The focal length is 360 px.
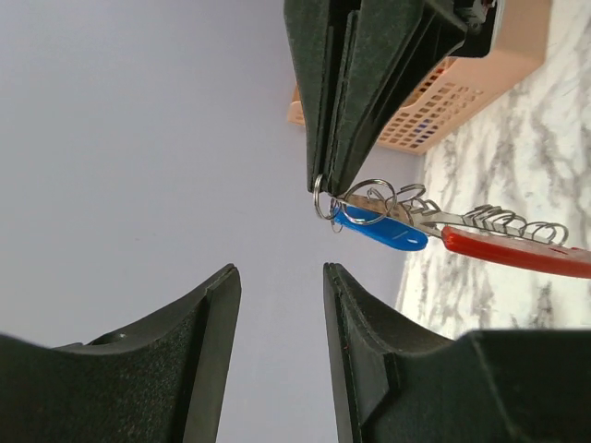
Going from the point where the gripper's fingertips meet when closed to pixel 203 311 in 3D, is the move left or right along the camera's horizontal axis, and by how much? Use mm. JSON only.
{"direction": "left", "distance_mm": 17}

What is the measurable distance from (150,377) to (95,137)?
0.716 meters

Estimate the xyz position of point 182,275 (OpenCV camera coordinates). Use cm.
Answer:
(-20.9, 8.8, 64.9)

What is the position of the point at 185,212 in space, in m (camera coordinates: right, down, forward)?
(-0.208, -0.025, 0.662)

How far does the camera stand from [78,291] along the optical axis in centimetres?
62.2

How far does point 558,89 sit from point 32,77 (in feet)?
2.688

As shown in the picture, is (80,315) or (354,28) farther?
(80,315)

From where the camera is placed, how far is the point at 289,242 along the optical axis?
2.233 ft

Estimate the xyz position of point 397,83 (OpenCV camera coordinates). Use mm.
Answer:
(45, -66, 166)

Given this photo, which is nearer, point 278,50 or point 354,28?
point 354,28

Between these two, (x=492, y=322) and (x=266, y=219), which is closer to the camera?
(x=492, y=322)

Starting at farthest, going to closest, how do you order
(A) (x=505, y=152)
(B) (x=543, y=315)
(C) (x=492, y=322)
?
(A) (x=505, y=152) → (C) (x=492, y=322) → (B) (x=543, y=315)

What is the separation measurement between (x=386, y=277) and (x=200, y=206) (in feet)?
1.231

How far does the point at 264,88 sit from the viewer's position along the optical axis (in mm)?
711

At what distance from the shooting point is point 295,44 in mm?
141

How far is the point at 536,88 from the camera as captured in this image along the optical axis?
416 millimetres

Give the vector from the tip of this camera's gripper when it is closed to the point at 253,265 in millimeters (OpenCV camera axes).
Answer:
(-76, 53, 518)

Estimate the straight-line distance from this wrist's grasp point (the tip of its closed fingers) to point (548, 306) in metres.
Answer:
0.306

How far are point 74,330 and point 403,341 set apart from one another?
698mm

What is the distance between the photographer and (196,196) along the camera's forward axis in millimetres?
669

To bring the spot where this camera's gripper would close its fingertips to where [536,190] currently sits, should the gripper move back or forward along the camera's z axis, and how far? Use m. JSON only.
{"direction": "forward", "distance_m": 0.230}

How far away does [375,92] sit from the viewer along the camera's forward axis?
0.434 ft

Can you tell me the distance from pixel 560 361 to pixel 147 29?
0.834m

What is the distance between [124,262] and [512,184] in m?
0.611

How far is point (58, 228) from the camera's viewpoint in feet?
2.061

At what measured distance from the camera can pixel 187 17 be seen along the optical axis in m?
0.709

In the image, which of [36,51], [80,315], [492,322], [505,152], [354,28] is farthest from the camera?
[36,51]
